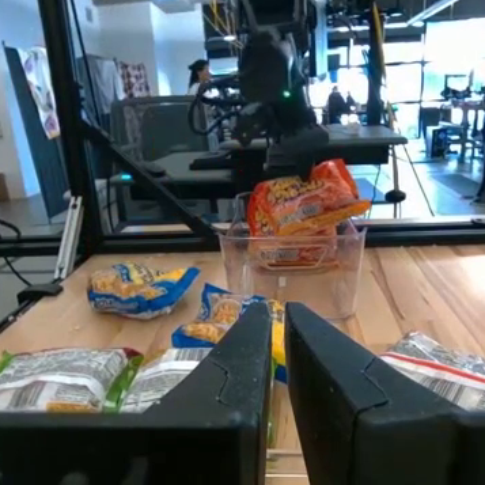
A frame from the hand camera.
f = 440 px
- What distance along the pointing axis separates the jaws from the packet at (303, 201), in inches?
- 15.3 inches
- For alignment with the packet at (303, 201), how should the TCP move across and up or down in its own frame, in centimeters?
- Right: 6.1 centimeters and down: 7.5 centimeters
